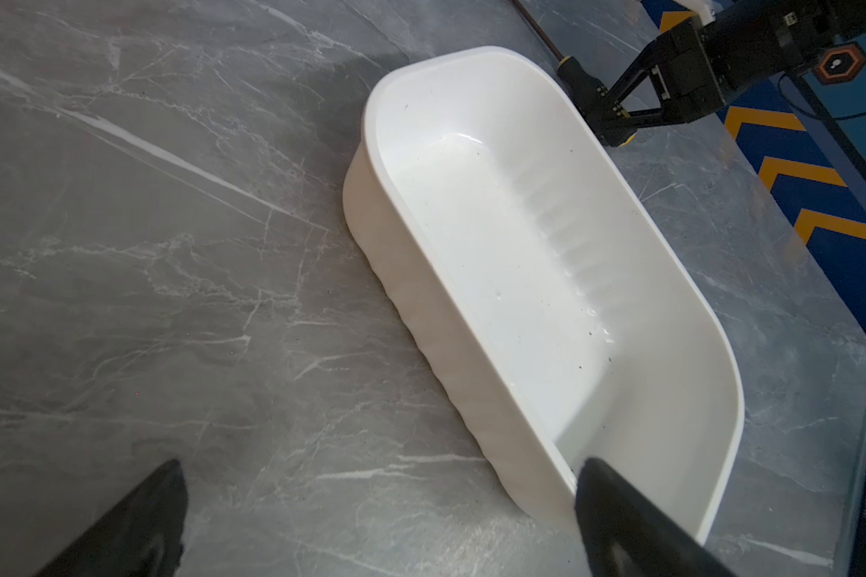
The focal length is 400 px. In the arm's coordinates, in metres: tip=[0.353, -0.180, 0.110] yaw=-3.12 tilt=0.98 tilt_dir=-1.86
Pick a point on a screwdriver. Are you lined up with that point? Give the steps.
Screwdriver: pixel (585, 88)
Spot straight below the gripper: (289, 476)
Offset right in the picture ≈ 0.247 m
Offset up in the picture ≈ 0.302 m
Picture right, in the arm's axes = (cos(yaw), sin(yaw)) = (cos(-3.12), sin(-3.12)) = (-1.000, -0.022)
Picture up, in the arm's axes = (-sin(yaw), cos(yaw)) = (0.022, -1.000)
Move = offset right × picture right + offset up × picture up = 0.247 × (-1.000, -0.022) + 0.302 × (0.022, -1.000) = (-0.240, -0.307) m
Goal = tip + move = (0.353, -0.180) + (-0.240, -0.307) = (0.113, -0.487) m
Distance to move = √((-0.240)² + (-0.307)²) = 0.390 m
Lined up (within 0.02 m)? 0.390 ≥ 0.02, so no
